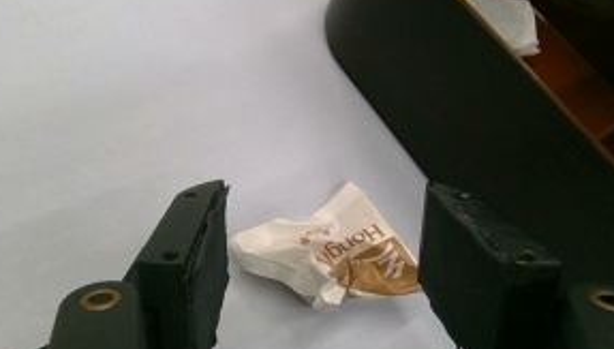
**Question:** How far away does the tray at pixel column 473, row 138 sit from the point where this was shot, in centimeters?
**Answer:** 16.0 centimeters

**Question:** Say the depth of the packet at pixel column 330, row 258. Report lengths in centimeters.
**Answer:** 14.1 centimeters

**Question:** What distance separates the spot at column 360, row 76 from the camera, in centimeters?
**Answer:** 19.6 centimeters

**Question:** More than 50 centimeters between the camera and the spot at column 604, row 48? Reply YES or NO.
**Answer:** NO

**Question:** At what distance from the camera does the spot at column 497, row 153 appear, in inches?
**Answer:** 6.1 inches

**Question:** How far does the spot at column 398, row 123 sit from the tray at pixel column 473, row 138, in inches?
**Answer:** 1.4 inches

